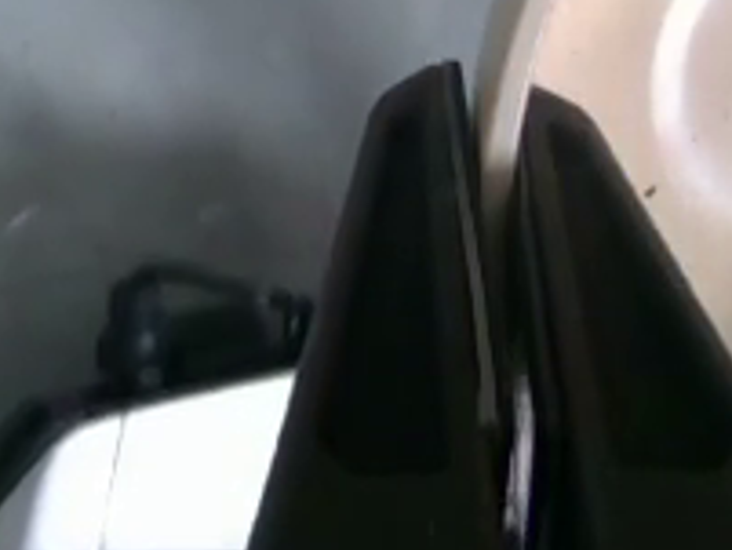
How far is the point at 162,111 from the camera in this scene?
2.451ft

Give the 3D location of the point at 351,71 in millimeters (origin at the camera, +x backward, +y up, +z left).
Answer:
(-799, 140, 9)

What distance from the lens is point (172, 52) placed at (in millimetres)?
746

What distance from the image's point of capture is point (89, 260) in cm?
73.9

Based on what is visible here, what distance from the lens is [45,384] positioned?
737 mm

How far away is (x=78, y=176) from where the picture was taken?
730 mm

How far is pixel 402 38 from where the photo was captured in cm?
81.2

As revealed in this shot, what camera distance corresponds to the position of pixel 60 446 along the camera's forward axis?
0.501 metres

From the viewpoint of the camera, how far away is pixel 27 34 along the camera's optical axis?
706mm

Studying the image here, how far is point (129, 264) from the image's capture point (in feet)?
2.460
